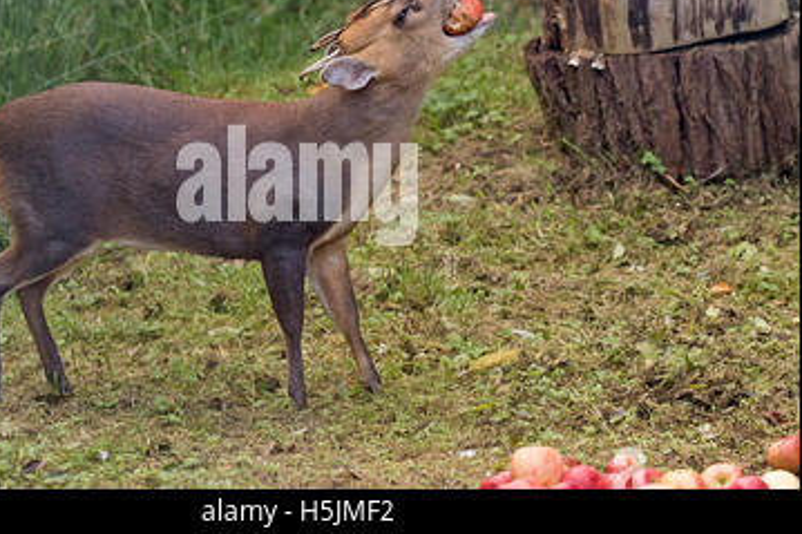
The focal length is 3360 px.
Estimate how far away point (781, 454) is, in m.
8.76
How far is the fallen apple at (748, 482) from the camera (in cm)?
799.2
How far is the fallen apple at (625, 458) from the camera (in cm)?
882.0
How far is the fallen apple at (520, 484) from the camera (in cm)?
828.5
